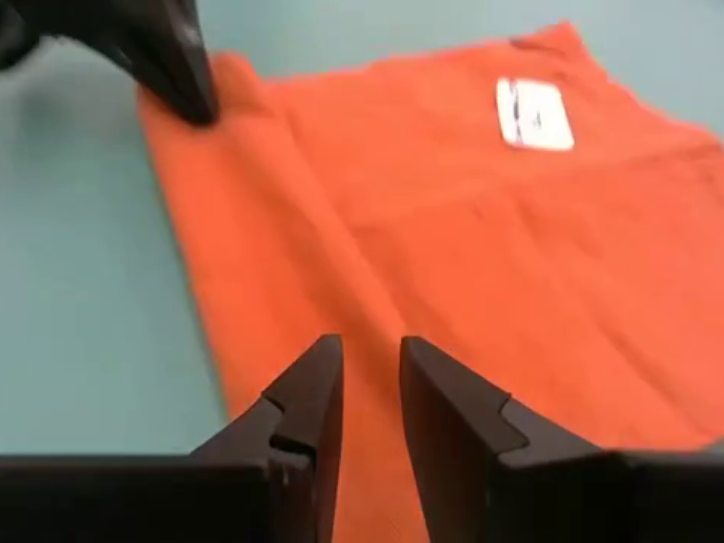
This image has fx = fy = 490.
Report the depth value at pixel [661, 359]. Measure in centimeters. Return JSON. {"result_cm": 20.7}
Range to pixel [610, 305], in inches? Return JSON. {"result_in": 8.6}
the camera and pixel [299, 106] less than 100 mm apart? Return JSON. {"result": false}
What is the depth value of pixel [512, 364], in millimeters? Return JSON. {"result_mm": 197}
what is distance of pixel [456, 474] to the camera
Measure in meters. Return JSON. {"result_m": 0.069}
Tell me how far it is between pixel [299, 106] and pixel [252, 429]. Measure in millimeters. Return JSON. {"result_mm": 232}
